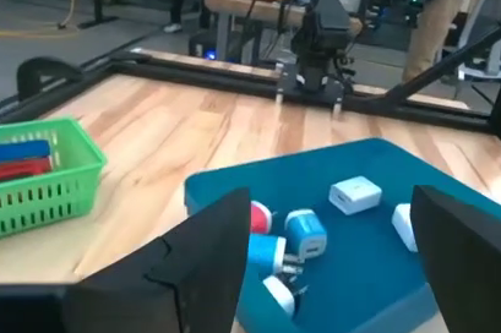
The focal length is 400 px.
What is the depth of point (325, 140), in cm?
61.9
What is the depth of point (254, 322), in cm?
26.9
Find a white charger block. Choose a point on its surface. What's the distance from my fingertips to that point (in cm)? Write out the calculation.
Where the fingertips would meet: at (337, 204), depth ~ 11.0 cm
White charger block: at (355, 194), depth ~ 43.7 cm
Ahead = object depth - fingertip depth = 43.7 - 11.0 = 32.7 cm
Right of the fingertips ~ 5.1 cm
Down from the fingertips ~ 4.6 cm
Straight-line distance = sqrt(ahead**2 + right**2 + down**2) = sqrt(32.7**2 + 5.1**2 + 4.6**2) = 33.4 cm
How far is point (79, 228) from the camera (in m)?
0.36
